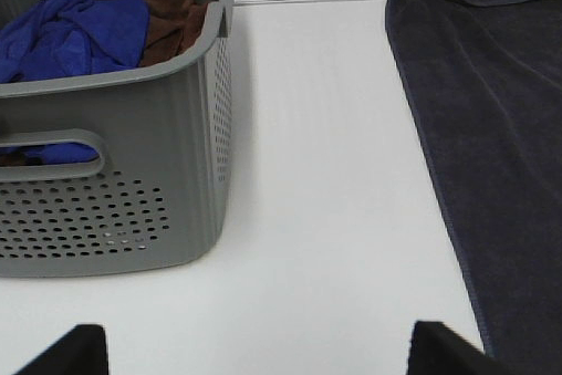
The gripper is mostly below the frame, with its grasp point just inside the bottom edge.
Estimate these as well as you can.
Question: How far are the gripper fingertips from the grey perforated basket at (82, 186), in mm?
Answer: 253 mm

